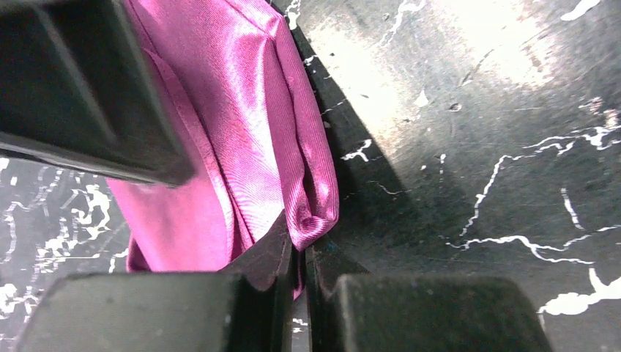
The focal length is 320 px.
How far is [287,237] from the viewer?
10.7 cm

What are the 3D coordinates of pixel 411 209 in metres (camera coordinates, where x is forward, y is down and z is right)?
(0.140, 0.013, 0.047)

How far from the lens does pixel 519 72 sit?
0.379ft

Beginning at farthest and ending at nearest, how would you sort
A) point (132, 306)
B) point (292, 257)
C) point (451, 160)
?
point (451, 160)
point (292, 257)
point (132, 306)

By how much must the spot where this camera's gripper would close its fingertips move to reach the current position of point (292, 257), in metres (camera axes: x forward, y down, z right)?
(-0.047, 0.008, -0.002)

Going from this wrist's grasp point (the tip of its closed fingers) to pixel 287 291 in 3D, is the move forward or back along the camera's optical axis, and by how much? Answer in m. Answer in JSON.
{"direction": "back", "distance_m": 0.071}

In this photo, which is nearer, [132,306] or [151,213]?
[132,306]

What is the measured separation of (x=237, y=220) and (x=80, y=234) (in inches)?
6.46

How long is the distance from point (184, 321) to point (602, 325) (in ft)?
0.514

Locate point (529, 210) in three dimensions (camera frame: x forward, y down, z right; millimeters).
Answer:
(121, 12, 87)

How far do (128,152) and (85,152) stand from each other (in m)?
0.014

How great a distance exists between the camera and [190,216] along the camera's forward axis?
0.176 meters

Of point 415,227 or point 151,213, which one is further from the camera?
point 151,213

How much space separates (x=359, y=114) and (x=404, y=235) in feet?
0.191

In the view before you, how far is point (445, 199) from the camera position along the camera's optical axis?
133 millimetres

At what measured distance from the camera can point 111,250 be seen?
23.4 centimetres

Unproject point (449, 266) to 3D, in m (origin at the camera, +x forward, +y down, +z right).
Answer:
(0.137, 0.038, 0.063)

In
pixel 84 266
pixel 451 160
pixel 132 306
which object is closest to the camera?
pixel 132 306

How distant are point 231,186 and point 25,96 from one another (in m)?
0.090

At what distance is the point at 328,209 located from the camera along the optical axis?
124 mm

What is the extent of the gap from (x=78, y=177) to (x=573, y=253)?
0.299 metres

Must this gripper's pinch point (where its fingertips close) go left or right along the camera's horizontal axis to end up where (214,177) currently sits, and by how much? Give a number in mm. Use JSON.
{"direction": "left", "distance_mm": 45}

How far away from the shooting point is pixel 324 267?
0.267 feet

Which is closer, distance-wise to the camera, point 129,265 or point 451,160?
point 451,160

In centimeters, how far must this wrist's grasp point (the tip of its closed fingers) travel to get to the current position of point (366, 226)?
3.2

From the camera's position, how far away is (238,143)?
0.160 meters

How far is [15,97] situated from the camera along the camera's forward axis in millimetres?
94
